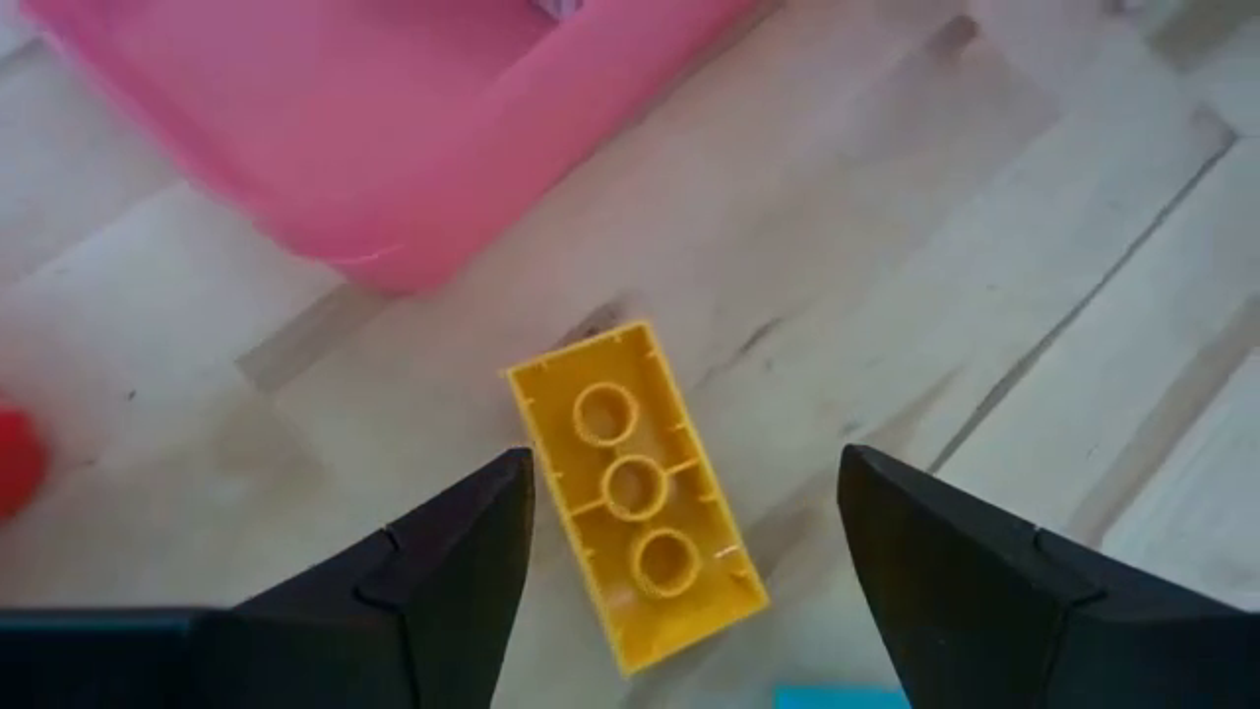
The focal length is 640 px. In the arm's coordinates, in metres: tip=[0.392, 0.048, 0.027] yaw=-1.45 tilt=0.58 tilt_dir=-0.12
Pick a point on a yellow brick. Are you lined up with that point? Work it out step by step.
Yellow brick: pixel (636, 491)
Going straight down, the gripper lands at: (668, 475)
Gap right in the image ~ -0.006 m
Gap up in the image ~ -0.003 m
Image right, in the arm's axes = (cos(yaw), sin(yaw)) = (cos(-1.45), sin(-1.45)) = (0.121, -0.993)
Image up, in the arm's axes = (-sin(yaw), cos(yaw)) = (0.993, 0.121)
Move = gap right * image right + gap up * image up = -0.006 * (0.121, -0.993) + (-0.003) * (0.993, 0.121) = (-0.004, 0.006) m
Target = tip + move = (0.392, 0.048) + (-0.004, 0.006) = (0.388, 0.054) m
Length of the move = sqrt((-0.004)**2 + 0.006**2) = 0.007 m
Lined up (within 0.02 m)? 0.007 < 0.02, so yes
